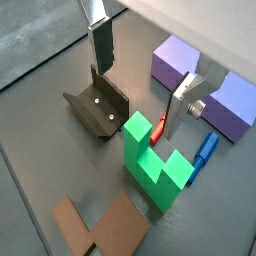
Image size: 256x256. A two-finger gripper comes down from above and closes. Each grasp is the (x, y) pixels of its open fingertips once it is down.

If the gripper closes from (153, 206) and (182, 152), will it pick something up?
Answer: Yes

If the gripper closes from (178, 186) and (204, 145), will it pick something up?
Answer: No

